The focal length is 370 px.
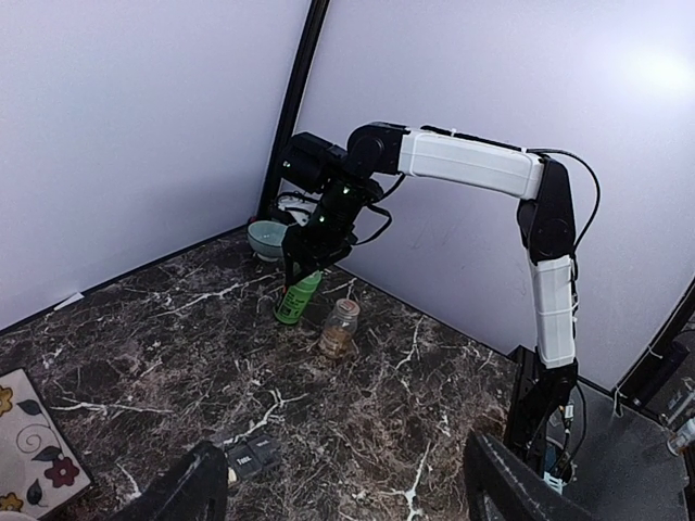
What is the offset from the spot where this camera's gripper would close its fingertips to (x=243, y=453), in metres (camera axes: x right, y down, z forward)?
(-0.112, 0.167, 0.292)

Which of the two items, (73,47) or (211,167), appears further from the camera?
(211,167)

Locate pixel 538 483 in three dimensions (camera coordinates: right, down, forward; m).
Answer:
(0.043, 0.047, 0.062)

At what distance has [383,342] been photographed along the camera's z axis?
67.4 centimetres

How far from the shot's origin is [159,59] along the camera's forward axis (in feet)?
1.631

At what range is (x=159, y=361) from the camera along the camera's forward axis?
485 mm

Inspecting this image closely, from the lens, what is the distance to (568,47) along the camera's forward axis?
0.538m

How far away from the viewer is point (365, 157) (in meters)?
0.428

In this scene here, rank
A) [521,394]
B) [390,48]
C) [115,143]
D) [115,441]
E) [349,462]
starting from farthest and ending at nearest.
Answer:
[390,48], [521,394], [115,143], [349,462], [115,441]

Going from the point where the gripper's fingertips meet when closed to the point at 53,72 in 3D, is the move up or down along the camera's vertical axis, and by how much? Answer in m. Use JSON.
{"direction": "up", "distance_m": 0.309}

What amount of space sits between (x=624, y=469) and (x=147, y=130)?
1.084 metres

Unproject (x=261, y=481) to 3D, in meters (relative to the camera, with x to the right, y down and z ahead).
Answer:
(-0.091, 0.259, 0.382)

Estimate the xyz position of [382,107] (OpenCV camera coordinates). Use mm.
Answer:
(98, -339, 771)

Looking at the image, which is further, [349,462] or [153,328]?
[153,328]

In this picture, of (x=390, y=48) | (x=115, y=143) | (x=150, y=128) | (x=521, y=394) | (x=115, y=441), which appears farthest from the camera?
(x=390, y=48)

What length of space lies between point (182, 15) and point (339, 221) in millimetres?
438

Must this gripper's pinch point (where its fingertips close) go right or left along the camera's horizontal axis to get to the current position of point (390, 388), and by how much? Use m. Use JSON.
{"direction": "right", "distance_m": 0.082}

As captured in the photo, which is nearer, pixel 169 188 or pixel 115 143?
pixel 115 143

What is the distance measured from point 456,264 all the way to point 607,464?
54.0cm

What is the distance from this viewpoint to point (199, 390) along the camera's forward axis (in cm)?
46.9

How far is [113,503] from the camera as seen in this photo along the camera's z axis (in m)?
0.294

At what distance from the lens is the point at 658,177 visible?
0.529m

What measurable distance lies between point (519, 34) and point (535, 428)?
73.5cm

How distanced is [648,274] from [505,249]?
1.092ft

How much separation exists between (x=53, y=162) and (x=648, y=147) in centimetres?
102.2

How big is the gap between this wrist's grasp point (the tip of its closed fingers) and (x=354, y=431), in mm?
434

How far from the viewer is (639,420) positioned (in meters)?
0.625
